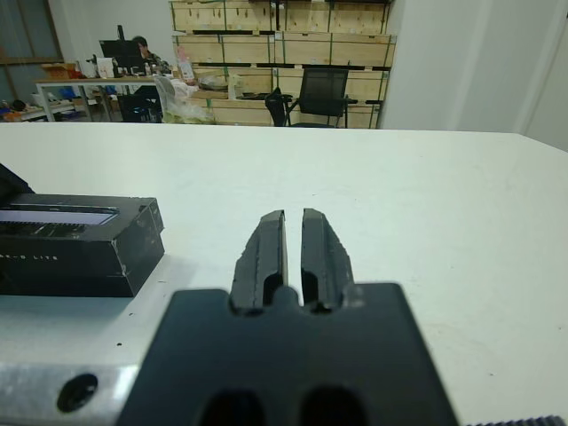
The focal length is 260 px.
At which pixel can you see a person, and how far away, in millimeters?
(140,48), 3537 millimeters

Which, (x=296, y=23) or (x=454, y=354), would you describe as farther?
(x=296, y=23)

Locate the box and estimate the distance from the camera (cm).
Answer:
(80,252), 14.8 cm

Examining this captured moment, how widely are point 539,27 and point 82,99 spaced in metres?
5.403

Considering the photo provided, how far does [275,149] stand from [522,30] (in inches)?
109.25

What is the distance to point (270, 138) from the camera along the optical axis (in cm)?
54.5

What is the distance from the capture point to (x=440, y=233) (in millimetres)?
242

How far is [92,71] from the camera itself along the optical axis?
10.357 feet

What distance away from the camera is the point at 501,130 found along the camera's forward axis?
91.99 inches

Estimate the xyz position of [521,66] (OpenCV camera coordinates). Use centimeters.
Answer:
(187.1, -133.0, 209.6)

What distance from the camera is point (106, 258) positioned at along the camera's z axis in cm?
15.1

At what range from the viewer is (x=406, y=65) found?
2.260 metres

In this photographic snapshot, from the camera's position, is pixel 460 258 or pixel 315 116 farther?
pixel 315 116

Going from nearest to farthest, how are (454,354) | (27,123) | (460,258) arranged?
(454,354), (460,258), (27,123)

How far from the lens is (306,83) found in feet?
7.631

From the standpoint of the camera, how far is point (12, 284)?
0.159 m

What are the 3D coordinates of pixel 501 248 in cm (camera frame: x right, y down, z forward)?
(17.8, 1.7, 22.4)

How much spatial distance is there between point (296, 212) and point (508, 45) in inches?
113.26

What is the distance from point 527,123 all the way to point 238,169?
2987mm
